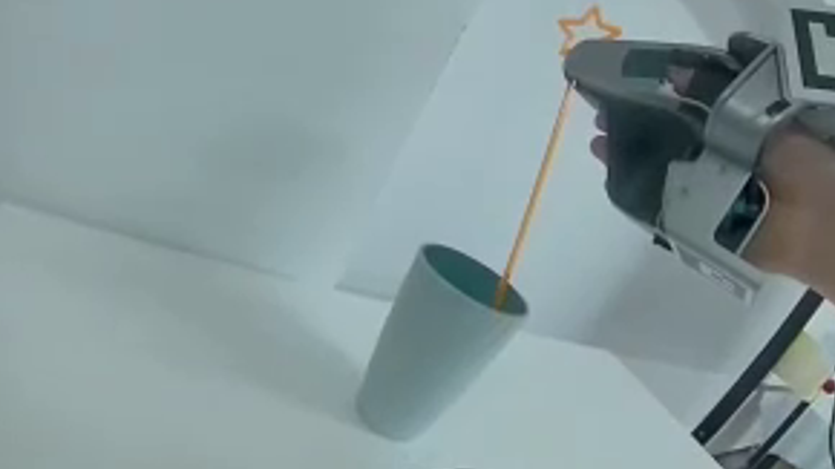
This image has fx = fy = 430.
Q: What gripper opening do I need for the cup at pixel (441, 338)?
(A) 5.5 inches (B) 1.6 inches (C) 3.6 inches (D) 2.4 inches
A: D
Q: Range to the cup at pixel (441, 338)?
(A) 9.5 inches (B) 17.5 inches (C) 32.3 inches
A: A
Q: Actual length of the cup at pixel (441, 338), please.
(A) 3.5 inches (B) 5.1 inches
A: B
